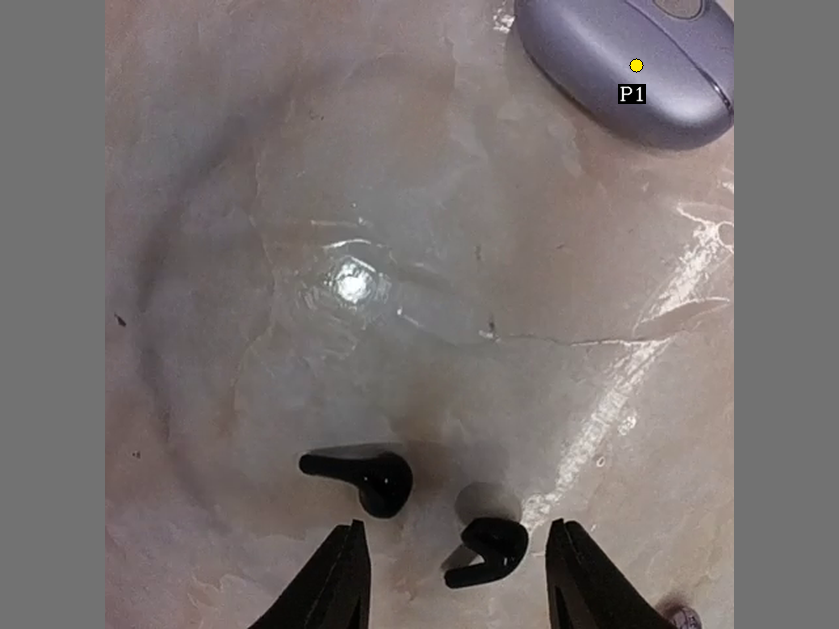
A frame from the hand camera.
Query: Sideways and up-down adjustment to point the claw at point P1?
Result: 40mm to the right, 98mm up
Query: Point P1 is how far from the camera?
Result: about 87mm
